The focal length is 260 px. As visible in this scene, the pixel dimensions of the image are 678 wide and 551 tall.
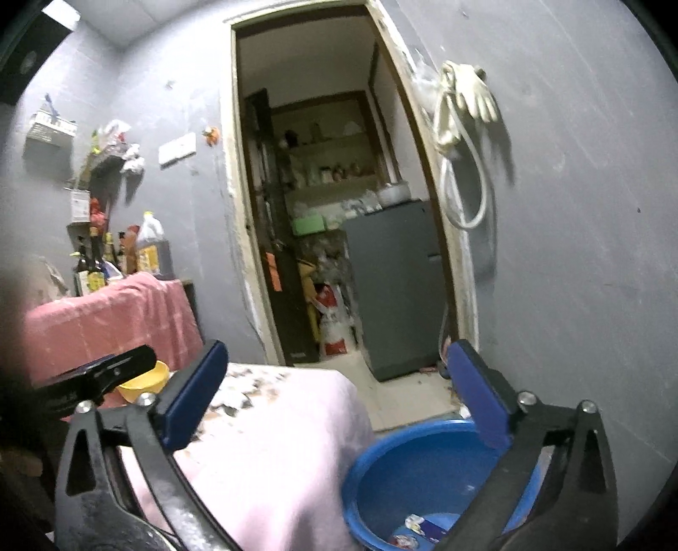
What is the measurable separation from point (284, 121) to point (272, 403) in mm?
2263

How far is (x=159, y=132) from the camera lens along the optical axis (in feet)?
2.557

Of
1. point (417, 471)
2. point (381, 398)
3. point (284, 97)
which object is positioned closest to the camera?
point (417, 471)

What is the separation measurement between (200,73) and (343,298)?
1.590 m

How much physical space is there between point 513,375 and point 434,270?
62.6cm

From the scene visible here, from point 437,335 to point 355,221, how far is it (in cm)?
68.8

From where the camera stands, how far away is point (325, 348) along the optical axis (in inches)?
68.67

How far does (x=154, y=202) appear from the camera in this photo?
80.4 cm

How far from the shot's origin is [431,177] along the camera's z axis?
86.1cm

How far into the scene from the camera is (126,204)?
2.645 ft

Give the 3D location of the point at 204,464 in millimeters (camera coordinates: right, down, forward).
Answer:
(-164, 246, 230)

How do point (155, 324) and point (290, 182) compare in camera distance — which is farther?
point (290, 182)

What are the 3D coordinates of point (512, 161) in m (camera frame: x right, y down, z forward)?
(0.493, -0.298, 0.547)

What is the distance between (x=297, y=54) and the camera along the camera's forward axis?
52.00 inches

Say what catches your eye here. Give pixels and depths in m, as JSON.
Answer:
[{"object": "table", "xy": [276, 445], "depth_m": 0.264}, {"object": "basin", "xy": [415, 461], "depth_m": 0.344}]

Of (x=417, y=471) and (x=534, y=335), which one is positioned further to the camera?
(x=534, y=335)

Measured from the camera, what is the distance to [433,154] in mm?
800

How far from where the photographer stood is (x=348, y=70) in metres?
1.621
